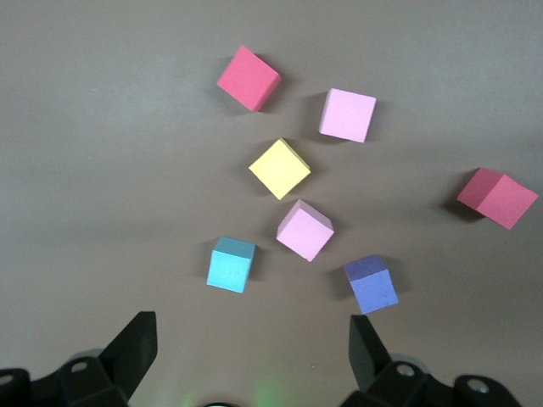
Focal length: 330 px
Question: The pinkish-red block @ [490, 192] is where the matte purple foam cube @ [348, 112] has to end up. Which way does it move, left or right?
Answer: right

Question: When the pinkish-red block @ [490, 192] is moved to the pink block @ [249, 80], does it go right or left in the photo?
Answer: left

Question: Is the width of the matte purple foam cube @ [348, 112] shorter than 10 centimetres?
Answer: yes

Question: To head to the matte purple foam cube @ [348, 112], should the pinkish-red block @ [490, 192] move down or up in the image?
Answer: up

